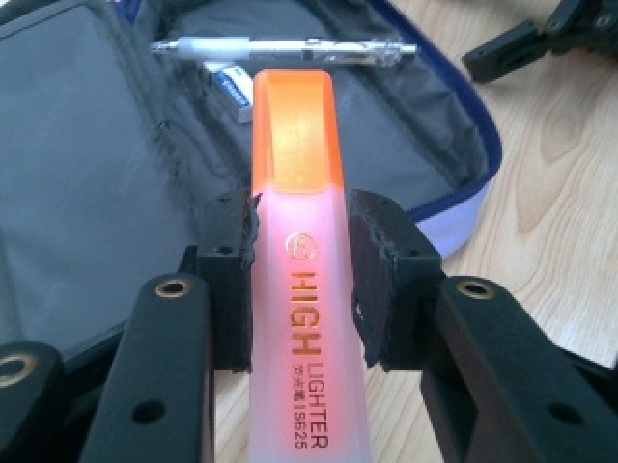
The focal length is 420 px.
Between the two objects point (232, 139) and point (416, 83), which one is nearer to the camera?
point (232, 139)

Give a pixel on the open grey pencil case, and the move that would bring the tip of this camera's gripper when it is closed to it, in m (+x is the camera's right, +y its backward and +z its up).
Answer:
(58, 174), offset (-0.103, -0.064, 0.020)

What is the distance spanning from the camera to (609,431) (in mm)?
49

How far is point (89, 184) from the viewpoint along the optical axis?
169 millimetres

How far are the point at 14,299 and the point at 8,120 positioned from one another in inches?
3.42

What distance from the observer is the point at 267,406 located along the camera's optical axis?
0.08m

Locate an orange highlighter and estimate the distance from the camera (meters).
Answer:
(300, 290), 0.093 meters

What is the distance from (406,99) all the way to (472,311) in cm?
19.0

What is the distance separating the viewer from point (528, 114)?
0.26 meters

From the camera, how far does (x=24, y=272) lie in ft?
0.51

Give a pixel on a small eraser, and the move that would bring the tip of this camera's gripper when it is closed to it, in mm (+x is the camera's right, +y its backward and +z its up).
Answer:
(238,81), offset (-34, -114, 75)

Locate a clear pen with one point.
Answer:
[290,49]

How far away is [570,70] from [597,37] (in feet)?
0.24

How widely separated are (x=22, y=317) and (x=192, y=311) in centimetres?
12.3

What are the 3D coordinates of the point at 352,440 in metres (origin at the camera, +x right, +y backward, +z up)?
(0.008, -0.082, -0.041)

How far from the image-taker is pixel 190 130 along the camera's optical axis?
21.2 cm

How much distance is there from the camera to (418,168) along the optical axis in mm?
216

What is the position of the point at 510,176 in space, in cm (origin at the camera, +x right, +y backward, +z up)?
(10.9, -23.7, 3.0)

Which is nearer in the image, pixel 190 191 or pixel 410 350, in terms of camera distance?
pixel 410 350

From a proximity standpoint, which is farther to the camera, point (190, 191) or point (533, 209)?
point (533, 209)

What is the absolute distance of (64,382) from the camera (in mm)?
59
